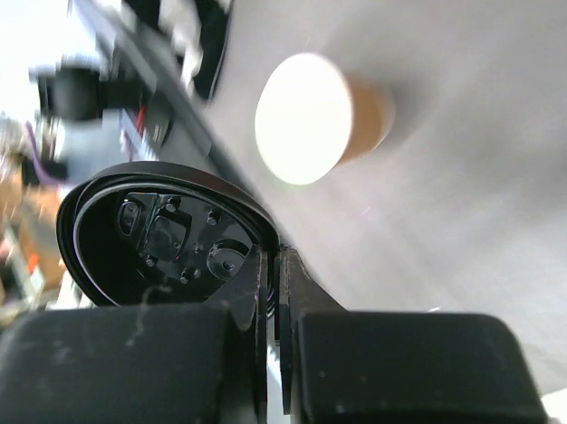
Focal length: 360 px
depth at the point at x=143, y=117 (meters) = 0.591
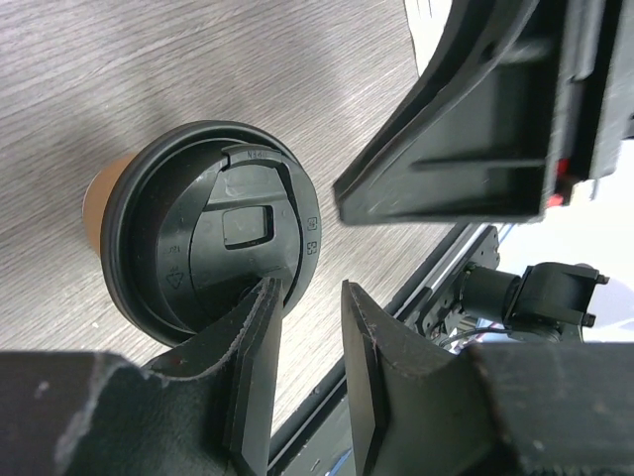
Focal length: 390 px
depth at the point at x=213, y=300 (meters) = 0.134
